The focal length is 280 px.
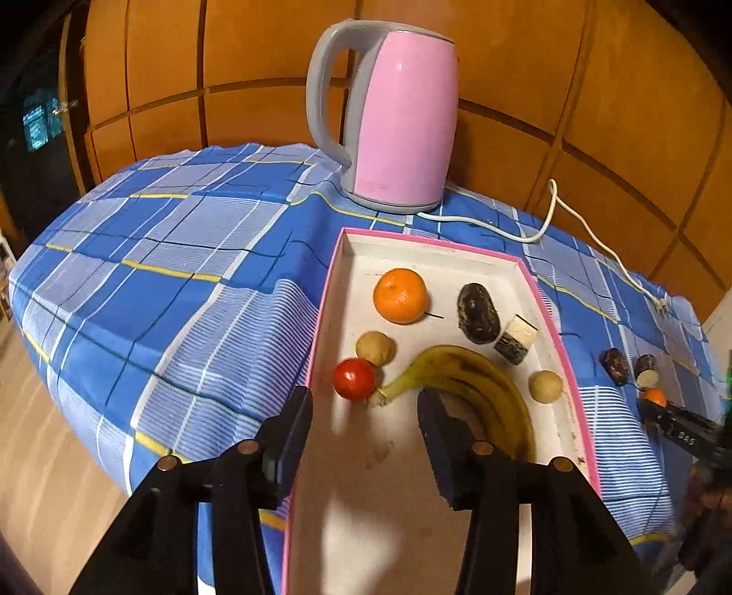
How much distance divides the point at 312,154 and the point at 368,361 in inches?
17.54

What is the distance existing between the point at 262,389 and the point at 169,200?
0.391 metres

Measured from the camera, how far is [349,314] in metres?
0.220

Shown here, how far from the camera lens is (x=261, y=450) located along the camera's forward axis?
7.5 cm

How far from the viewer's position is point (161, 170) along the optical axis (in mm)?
436

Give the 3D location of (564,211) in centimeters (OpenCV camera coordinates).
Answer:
(38.0, -20.6, 40.7)

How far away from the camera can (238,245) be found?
0.894 ft

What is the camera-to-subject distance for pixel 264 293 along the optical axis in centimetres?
22.9

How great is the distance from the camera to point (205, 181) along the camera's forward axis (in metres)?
0.381

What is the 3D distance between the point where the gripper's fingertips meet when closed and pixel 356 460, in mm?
50

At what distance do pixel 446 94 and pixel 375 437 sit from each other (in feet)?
1.129

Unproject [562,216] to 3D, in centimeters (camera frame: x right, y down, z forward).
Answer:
(38.1, -19.8, 41.6)

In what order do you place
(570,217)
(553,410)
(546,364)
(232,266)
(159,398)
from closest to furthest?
(159,398) < (553,410) < (546,364) < (232,266) < (570,217)

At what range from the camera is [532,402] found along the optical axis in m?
0.183

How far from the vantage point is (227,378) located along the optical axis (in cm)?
16.9

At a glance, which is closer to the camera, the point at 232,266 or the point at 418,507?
the point at 418,507

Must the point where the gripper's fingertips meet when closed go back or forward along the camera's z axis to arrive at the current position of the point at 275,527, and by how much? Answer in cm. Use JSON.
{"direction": "back", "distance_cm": 2.4}

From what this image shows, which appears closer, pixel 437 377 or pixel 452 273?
pixel 437 377

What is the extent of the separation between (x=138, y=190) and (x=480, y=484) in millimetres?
635

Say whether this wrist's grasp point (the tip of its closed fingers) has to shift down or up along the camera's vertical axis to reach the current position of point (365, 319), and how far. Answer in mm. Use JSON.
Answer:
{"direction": "up", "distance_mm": 35}

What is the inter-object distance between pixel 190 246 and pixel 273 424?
0.885ft

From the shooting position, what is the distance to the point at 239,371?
173 millimetres

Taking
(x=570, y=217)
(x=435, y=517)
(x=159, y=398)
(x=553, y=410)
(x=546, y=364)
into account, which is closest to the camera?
(x=435, y=517)

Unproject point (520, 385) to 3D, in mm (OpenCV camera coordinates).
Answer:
(122, 52, 192)

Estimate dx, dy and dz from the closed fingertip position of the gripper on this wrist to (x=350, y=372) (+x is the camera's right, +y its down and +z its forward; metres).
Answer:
(-0.008, -0.004, 0.029)

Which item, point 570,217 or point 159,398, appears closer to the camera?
point 159,398

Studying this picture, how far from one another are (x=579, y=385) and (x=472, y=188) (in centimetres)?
40.2
